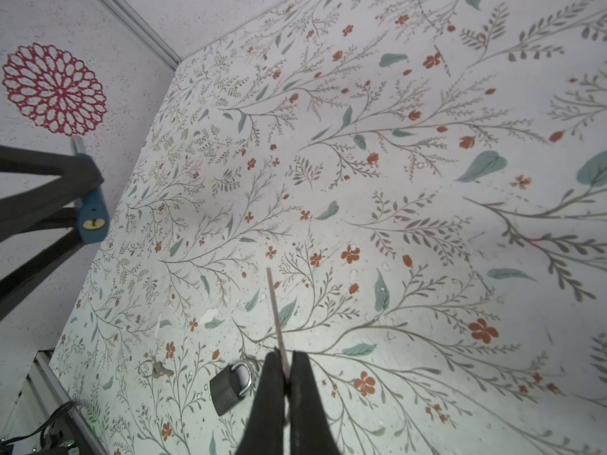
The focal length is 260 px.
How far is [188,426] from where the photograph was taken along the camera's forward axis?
0.269 m

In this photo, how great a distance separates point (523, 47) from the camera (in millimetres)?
225

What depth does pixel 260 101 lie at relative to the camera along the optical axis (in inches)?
15.83

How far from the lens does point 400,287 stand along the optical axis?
0.212 m

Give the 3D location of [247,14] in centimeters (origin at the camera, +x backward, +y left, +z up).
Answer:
(-55.0, 12.5, 43.9)

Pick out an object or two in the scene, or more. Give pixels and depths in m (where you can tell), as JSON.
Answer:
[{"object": "table", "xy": [441, 235], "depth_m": 0.209}, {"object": "grey padlock", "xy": [229, 389], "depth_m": 0.244}, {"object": "key", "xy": [275, 311]}]

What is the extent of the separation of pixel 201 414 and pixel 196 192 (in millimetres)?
282

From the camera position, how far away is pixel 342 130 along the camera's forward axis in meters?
0.296

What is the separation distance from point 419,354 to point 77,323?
58.7cm

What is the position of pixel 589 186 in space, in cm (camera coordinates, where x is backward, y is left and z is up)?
(-17.6, -18.2, 2.5)

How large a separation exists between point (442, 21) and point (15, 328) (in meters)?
0.851

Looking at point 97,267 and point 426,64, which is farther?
point 97,267

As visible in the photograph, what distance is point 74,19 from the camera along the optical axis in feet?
1.744

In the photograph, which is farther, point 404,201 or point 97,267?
point 97,267

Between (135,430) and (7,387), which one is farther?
(7,387)

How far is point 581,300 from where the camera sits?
16.2 cm

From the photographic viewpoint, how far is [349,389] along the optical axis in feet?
0.676

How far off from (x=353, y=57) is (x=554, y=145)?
230 millimetres
